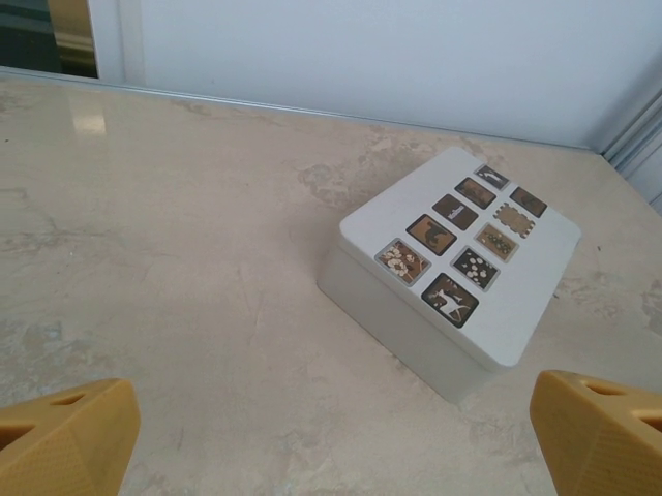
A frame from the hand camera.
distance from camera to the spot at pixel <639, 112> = 31 inches.
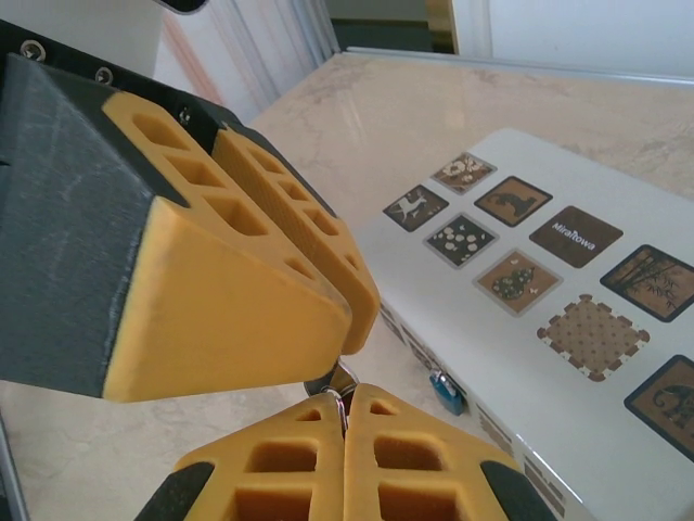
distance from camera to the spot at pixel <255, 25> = 28 inches.
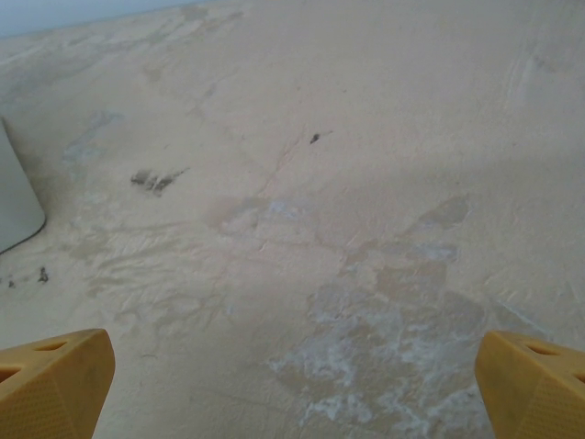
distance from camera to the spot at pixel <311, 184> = 8 inches.
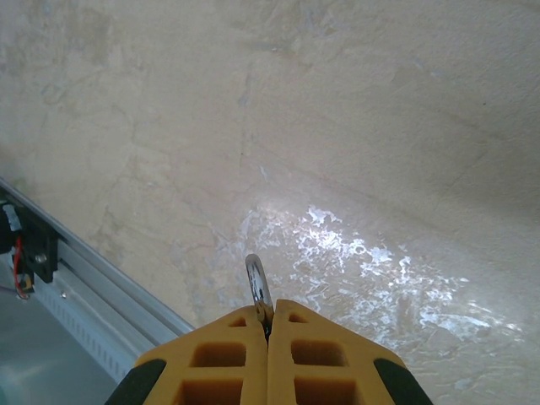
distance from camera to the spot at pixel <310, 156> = 7 inches.
